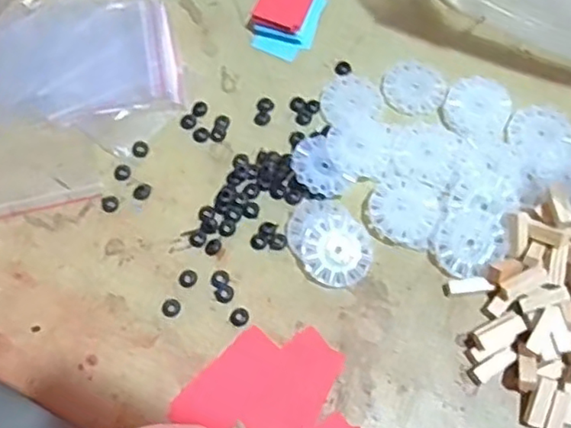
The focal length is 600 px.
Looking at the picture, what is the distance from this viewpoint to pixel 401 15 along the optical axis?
42.5cm

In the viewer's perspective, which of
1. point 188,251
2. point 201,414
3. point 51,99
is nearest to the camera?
point 201,414

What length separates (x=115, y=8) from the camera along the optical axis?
42.0 centimetres

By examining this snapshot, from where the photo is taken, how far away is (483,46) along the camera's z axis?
0.413 metres

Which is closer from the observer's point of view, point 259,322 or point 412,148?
point 259,322

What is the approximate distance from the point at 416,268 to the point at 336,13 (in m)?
0.193

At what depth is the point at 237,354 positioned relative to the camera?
32.2 cm

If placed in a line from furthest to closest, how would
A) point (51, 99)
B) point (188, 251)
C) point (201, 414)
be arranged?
1. point (51, 99)
2. point (188, 251)
3. point (201, 414)

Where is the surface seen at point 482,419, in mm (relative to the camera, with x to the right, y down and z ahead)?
(102, 106, 308)

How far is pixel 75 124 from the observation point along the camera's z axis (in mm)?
379

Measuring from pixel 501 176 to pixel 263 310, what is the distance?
0.157m

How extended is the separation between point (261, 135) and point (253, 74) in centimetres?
4.8

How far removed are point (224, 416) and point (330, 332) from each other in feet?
0.233

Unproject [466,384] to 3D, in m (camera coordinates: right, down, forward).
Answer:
(0.095, 0.090, 0.316)

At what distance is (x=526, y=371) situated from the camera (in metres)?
0.305

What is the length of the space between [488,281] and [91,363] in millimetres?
218

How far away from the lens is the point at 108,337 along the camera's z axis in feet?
1.067

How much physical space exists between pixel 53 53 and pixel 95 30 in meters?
0.032

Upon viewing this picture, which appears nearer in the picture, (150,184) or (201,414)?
(201,414)

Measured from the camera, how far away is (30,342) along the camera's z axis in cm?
32.4

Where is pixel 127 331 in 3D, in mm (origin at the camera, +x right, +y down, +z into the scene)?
(-86, 64, 327)

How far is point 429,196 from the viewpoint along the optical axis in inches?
13.81
